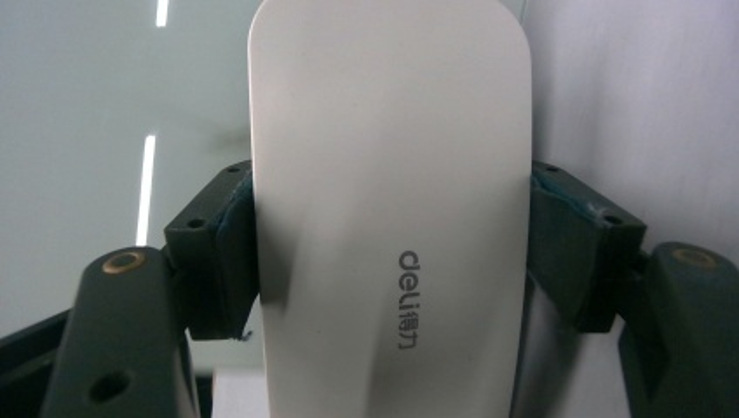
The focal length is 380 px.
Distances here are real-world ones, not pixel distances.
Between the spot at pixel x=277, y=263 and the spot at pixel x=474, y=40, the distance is 0.07 m.
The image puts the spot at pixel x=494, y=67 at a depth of 0.09 m.
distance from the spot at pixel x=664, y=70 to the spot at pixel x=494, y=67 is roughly 0.04 m
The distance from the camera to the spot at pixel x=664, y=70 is 0.08 m.
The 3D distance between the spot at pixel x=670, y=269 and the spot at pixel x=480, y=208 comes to 0.04 m.
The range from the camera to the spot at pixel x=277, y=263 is 0.09 m.
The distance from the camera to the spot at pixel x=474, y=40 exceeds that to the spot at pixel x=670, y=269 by 0.03 m.
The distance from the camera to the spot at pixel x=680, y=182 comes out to 0.08 m.
